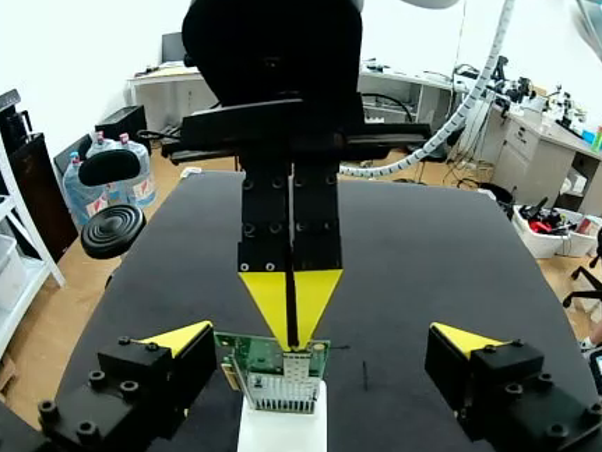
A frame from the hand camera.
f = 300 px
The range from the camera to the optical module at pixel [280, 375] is 17.6 cm.
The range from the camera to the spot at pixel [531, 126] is 132.1 cm.
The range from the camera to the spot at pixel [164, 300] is 34.0 cm.
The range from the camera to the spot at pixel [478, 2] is 180.9 cm.
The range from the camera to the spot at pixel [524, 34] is 176.5 cm.
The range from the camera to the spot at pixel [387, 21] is 213.4 cm.
